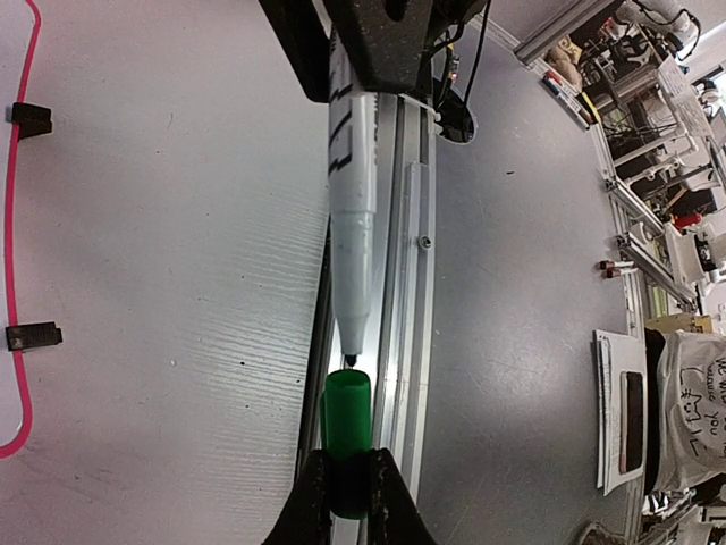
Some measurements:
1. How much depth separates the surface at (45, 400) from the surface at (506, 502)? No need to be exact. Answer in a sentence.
It's 13 cm farther away.
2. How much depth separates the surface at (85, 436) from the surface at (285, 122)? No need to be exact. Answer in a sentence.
It's 14 cm farther away.
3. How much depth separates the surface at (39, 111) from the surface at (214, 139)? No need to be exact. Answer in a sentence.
It's 9 cm farther away.
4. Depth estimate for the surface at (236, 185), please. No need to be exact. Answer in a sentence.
It's 29 cm away.
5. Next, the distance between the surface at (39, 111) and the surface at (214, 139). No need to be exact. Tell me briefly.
Straight line: 14 cm.
